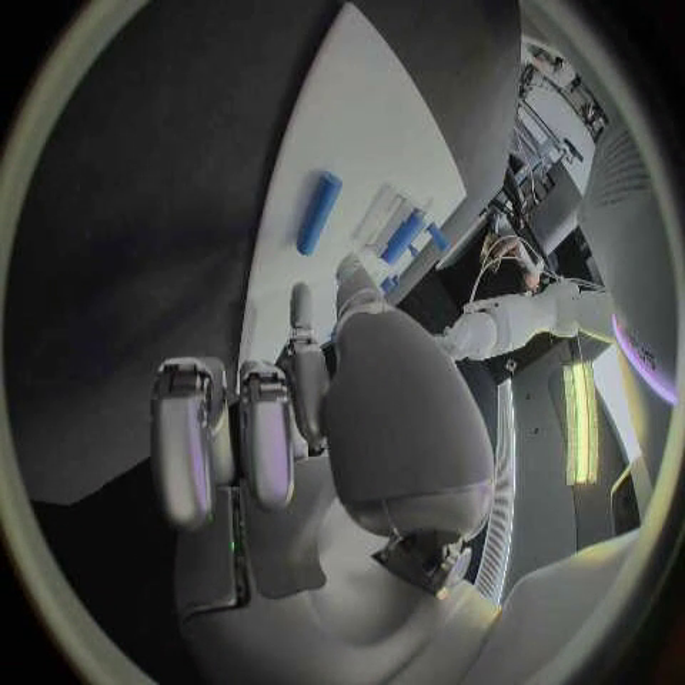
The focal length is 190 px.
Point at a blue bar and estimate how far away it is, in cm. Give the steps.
Pixel: (320, 210)
Opposite edges: (299, 253), (333, 175)
Size in pixels = √((333 - 299)² + (253 - 175)²) = 85 px
Physical size ≈ 4.9 cm
Distance from the camera = focal length · physical size / size in pixels = 190 · 4.9 / 85 = 11.0 cm
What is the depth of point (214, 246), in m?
0.097
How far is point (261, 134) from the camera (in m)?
0.068
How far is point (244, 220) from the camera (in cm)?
9.9
